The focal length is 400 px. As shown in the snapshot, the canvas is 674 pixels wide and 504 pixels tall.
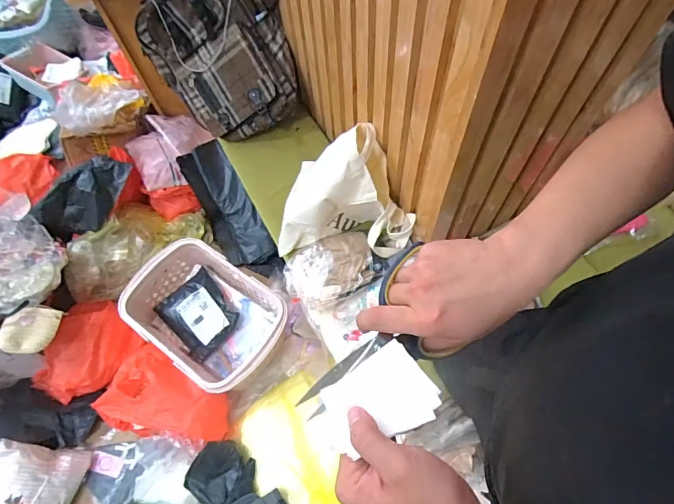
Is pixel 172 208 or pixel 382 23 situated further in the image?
pixel 172 208

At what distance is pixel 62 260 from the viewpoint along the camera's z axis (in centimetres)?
112.4

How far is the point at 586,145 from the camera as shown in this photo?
0.370 metres

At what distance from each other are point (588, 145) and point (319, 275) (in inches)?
24.29

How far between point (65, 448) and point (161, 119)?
1.061m

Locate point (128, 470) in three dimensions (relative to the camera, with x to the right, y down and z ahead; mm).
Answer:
(-570, 600, 1098)

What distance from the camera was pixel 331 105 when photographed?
101.7 centimetres

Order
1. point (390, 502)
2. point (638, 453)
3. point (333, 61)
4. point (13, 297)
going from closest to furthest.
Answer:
point (390, 502) < point (638, 453) < point (333, 61) < point (13, 297)

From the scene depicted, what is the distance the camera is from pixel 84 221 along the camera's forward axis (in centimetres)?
123.5

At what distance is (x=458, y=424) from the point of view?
2.796 ft

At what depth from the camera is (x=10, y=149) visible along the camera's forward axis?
146.3 cm

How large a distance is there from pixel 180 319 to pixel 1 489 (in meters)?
0.559

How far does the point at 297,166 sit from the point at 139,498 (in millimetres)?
994

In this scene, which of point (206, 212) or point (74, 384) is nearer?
point (74, 384)

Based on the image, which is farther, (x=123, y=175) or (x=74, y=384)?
(x=123, y=175)

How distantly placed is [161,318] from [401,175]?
824mm

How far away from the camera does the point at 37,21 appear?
63.25 inches

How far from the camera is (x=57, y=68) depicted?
163.5 centimetres

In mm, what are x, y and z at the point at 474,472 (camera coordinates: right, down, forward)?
(285, 457, 832)

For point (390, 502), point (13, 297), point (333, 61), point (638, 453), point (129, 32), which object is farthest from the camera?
point (129, 32)

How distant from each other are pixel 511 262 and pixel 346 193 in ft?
1.872

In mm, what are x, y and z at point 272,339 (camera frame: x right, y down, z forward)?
(-174, 237, 1086)

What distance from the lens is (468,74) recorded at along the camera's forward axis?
52.4 cm
